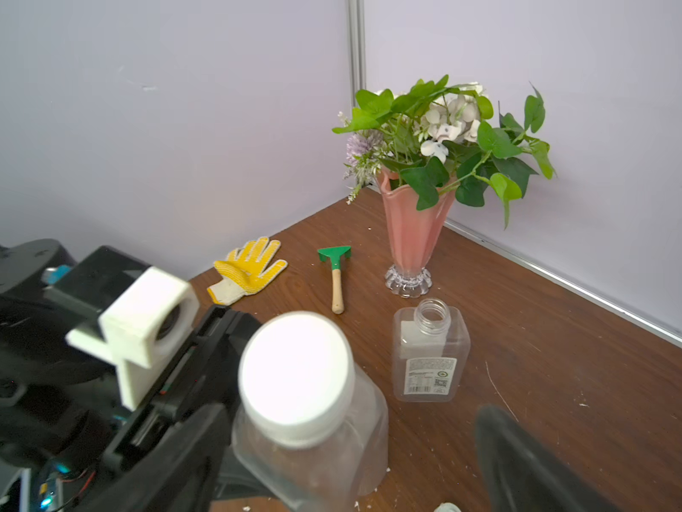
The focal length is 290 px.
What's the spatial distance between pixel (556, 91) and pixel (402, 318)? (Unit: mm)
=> approx. 417 millimeters
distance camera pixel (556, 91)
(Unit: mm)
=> approx. 453 millimeters
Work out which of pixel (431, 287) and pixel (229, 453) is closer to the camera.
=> pixel (229, 453)
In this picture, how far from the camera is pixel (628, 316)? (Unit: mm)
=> approx. 493 millimeters
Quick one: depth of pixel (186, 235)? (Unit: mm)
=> approx. 653 millimeters
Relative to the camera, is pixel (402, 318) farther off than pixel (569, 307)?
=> no
